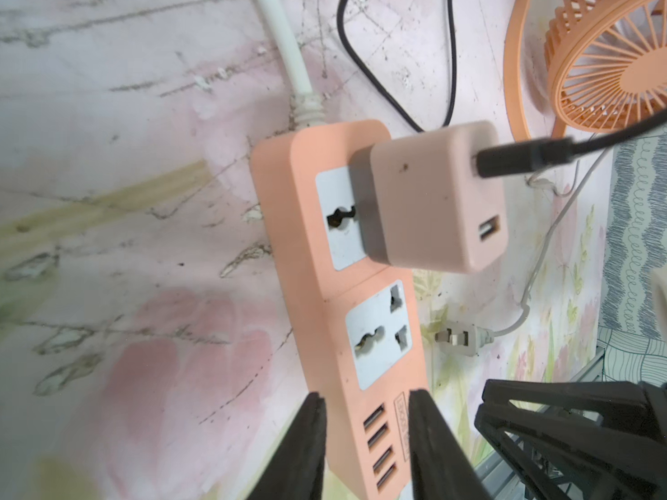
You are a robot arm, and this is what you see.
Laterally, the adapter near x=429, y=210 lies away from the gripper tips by 1.8 centimetres to the right.
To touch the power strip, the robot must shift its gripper 0.6 centimetres to the left, 1.6 centimetres up and 3.1 centimetres forward.
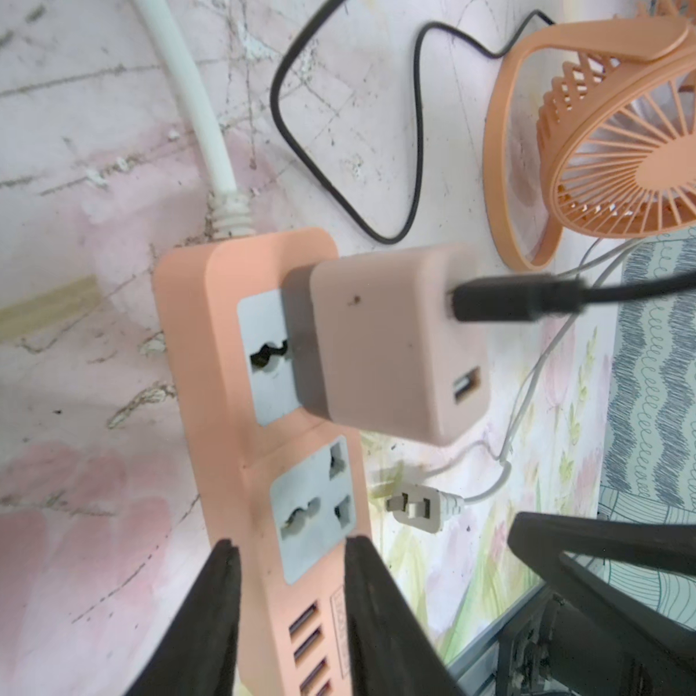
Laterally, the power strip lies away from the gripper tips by 0.5 centimetres to the left.
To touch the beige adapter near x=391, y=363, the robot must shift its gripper 2.1 centimetres to the right, 4.6 centimetres up and 0.9 centimetres forward.
